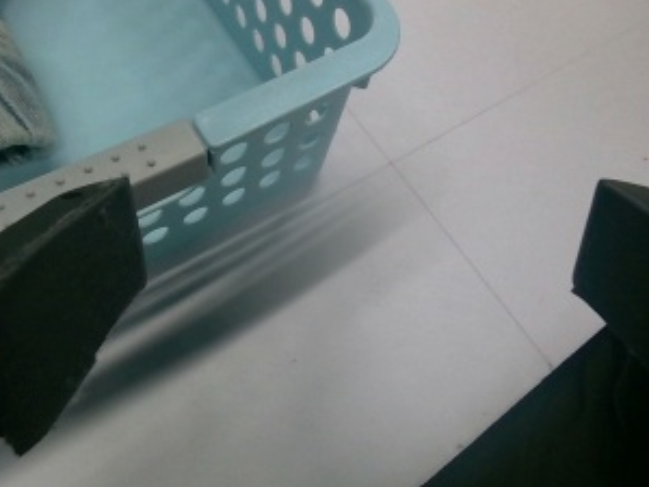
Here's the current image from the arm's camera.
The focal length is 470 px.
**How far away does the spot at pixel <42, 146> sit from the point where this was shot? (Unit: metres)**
0.173 metres

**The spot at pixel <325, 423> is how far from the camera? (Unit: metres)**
0.165 metres

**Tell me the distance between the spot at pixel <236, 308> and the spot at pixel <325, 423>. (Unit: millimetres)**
52 millimetres

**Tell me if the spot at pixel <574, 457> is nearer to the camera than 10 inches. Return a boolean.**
True

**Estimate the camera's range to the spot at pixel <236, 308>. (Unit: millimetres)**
176 millimetres

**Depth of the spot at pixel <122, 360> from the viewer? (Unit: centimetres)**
16.4 centimetres

